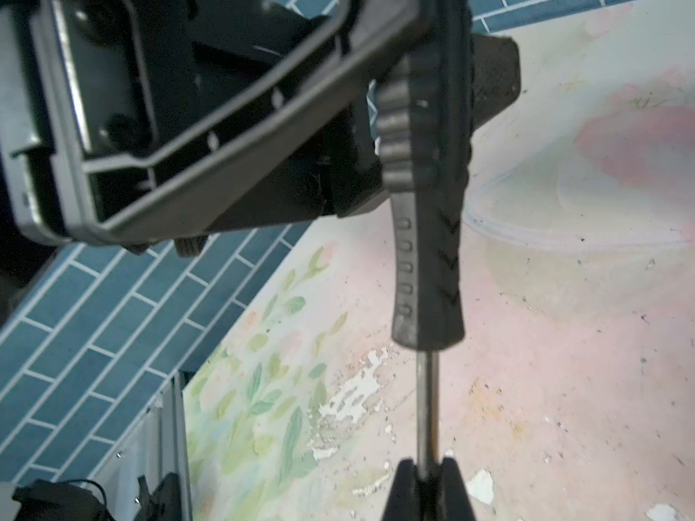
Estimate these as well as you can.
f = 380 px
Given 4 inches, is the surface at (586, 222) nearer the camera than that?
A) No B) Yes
A)
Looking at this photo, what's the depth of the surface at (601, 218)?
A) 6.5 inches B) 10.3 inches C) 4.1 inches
B)
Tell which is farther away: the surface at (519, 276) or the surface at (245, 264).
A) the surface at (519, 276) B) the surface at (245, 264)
B)
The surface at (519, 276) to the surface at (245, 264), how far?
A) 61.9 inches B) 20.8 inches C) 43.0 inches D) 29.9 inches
B)
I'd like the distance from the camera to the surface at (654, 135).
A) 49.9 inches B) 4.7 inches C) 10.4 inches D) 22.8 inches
C)
